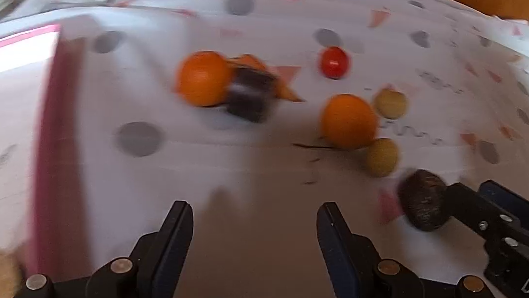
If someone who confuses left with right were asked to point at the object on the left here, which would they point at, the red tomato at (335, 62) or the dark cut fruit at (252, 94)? the red tomato
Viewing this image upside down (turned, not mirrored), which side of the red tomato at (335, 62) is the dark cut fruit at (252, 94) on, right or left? right
